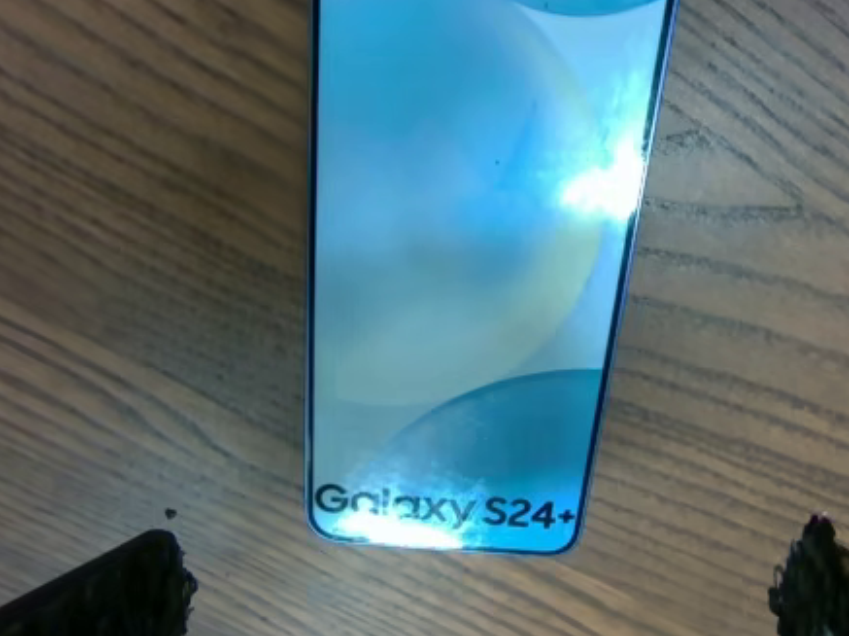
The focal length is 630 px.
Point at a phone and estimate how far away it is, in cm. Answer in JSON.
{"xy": [486, 92], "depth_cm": 13.4}
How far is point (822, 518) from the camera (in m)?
0.185
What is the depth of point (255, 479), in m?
0.175
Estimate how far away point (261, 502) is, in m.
0.177
